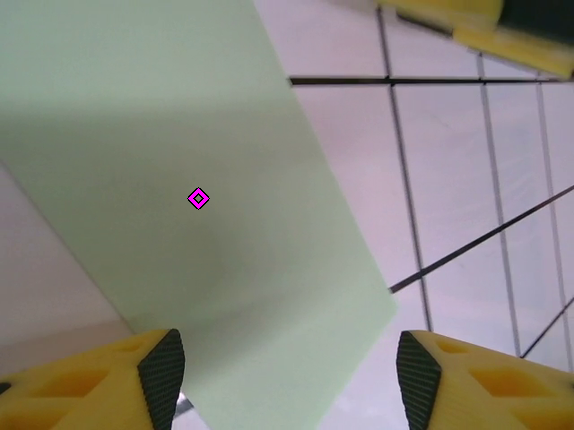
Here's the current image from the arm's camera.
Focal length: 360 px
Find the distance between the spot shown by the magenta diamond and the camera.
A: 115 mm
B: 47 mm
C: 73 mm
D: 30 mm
A
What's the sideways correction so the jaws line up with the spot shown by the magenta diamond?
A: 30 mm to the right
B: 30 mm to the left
B
